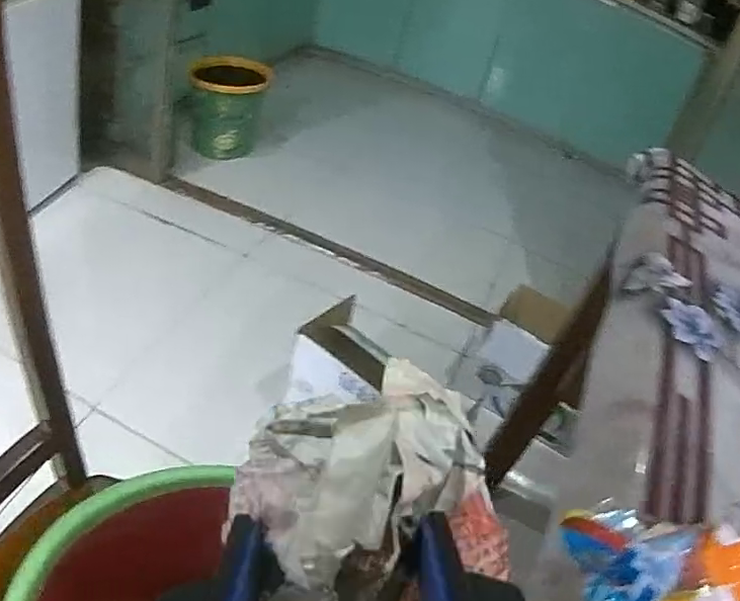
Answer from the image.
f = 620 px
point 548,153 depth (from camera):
8.3 feet
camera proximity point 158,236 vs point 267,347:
point 267,347
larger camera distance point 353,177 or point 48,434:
point 353,177
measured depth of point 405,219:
6.1 feet
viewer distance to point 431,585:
0.3 feet
